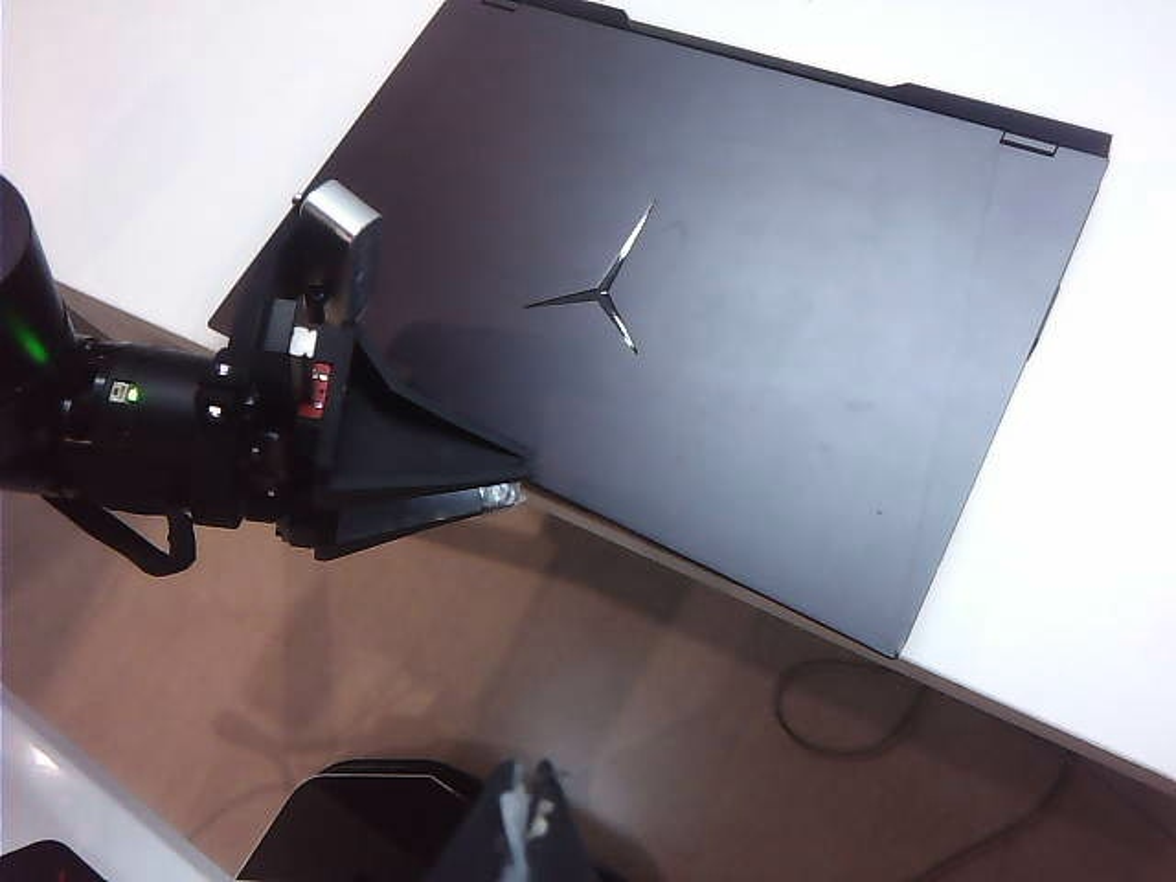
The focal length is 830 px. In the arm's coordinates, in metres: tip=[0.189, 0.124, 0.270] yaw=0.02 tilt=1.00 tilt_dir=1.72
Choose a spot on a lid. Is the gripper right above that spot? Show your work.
Lid: pixel (772, 351)
Where the gripper would land: (760, 832)
Offset right in the picture ≈ 0.038 m
Offset up in the picture ≈ 0.186 m
Picture right, in the arm's axes = (cos(yaw), sin(yaw)) = (cos(0.02), sin(0.02)) = (1.000, 0.020)
Picture up, in the arm's axes = (-sin(yaw), cos(yaw)) = (-0.020, 1.000)
Move = offset right × picture right + offset up × picture up = 0.038 × (1.000, 0.020) + 0.186 × (-0.020, 1.000) = (0.034, 0.187) m
Goal = tip + move = (0.189, 0.124) + (0.034, 0.187) = (0.223, 0.311) m
Distance to move = √(0.034² + 0.187²) = 0.190 m
Lined up (within 0.02 m)? 0.190 ≥ 0.02, so no
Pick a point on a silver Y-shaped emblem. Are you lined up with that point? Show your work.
Silver Y-shaped emblem: pixel (605, 293)
Where the gripper would land: (760, 832)
Offset right in the picture ≈ -0.038 m
Offset up in the picture ≈ 0.224 m
Picture right, in the arm's axes = (cos(yaw), sin(yaw)) = (cos(0.02), sin(0.02)) = (1.000, 0.020)
Picture up, in the arm's axes = (-sin(yaw), cos(yaw)) = (-0.020, 1.000)
Move = offset right × picture right + offset up × picture up = -0.038 × (1.000, 0.020) + 0.224 × (-0.020, 1.000) = (-0.042, 0.223) m
Goal = tip + move = (0.189, 0.124) + (-0.042, 0.223) = (0.147, 0.347) m
Distance to move = √((-0.042)² + 0.223²) = 0.227 m
Lined up (within 0.02 m)? 0.227 ≥ 0.02, so no
